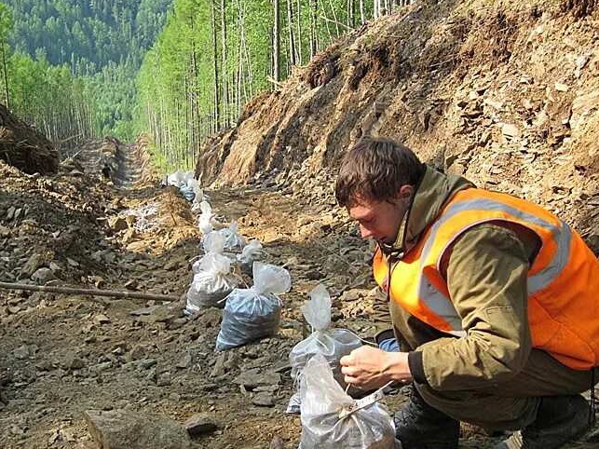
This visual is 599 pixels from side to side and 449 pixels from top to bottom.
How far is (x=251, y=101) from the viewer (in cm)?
2496

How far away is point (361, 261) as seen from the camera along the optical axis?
24.6 feet

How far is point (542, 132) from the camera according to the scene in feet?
23.8

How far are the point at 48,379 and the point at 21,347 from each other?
0.74m

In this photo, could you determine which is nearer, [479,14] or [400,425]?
[400,425]

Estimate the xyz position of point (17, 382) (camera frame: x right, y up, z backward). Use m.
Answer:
(-2.12, -1.19, -4.48)

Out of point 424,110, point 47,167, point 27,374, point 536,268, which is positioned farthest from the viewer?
point 47,167

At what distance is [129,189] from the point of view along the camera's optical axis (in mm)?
17669

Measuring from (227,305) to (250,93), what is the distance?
30475 mm

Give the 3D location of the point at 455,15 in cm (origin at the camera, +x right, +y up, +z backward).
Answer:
(288, 388, -1125)

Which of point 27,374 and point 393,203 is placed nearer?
point 393,203

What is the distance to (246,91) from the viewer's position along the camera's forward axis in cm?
3520

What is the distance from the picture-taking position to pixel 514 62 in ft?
28.0

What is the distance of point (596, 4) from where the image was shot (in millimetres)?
7042

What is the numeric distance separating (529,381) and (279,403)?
1781mm

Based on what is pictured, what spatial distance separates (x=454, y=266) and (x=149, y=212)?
1115cm

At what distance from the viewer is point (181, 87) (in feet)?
145

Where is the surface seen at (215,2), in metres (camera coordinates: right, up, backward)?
(-4.49, 11.90, -32.15)

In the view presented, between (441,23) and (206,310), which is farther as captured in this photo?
(441,23)

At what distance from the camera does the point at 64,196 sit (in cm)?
1144

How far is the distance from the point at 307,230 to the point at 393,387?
6304 mm

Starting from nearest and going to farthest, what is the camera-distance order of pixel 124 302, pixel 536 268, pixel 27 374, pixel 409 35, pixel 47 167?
pixel 536 268 → pixel 27 374 → pixel 124 302 → pixel 409 35 → pixel 47 167

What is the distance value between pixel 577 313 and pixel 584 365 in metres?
0.22
